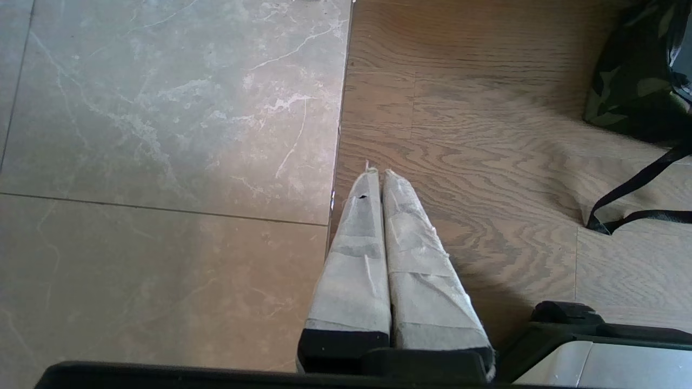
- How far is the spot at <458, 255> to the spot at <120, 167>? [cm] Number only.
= 61.5
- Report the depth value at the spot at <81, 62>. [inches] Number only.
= 24.8
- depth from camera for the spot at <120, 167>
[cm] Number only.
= 60.8
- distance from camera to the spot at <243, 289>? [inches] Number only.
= 22.9
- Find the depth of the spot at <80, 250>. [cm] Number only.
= 59.5
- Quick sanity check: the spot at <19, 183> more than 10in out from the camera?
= yep
